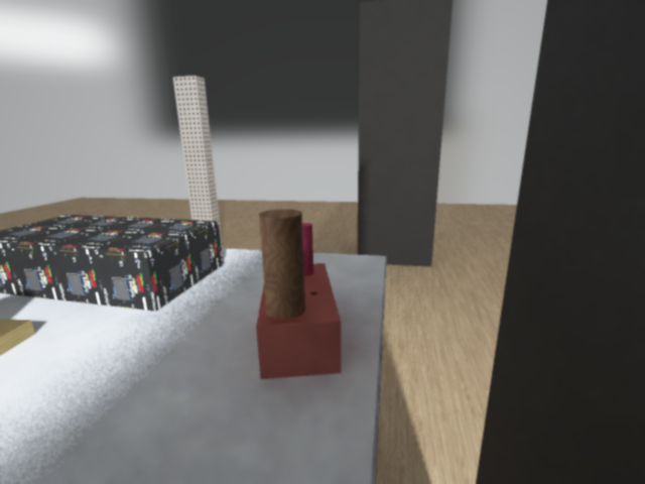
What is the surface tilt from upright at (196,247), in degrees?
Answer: 0
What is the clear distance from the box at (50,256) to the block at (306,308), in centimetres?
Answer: 10.1
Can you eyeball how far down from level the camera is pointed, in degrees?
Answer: 17
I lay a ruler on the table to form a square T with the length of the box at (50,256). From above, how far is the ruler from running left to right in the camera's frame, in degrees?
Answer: 76
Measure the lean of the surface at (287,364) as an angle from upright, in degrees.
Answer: 0
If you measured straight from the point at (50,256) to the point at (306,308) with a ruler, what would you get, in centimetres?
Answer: 27.8
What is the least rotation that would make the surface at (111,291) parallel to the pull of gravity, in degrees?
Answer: 0
